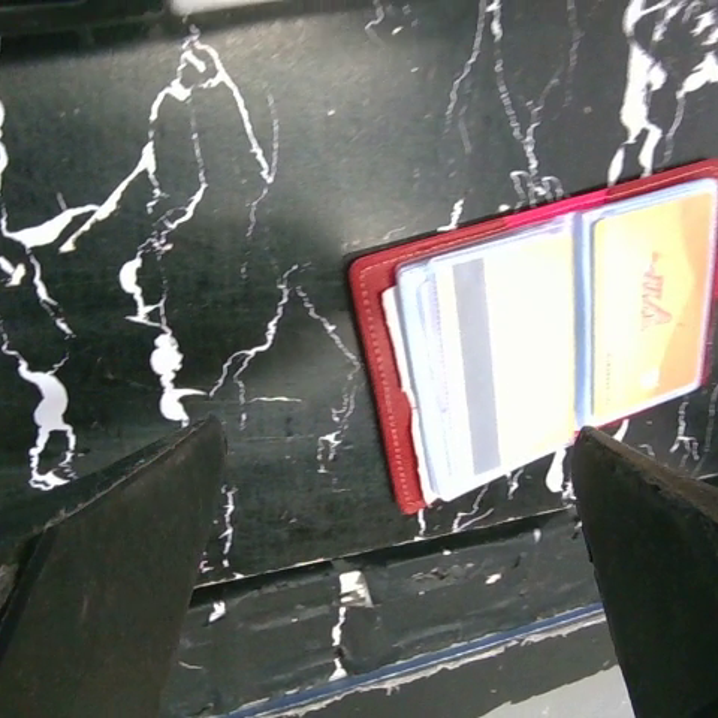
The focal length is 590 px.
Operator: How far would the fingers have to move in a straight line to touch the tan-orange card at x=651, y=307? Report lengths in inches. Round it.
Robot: Something like 5 inches.
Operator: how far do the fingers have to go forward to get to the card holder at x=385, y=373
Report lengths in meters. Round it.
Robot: The card holder at x=385, y=373: 0.04 meters.
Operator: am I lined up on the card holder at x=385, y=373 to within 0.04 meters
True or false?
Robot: True.
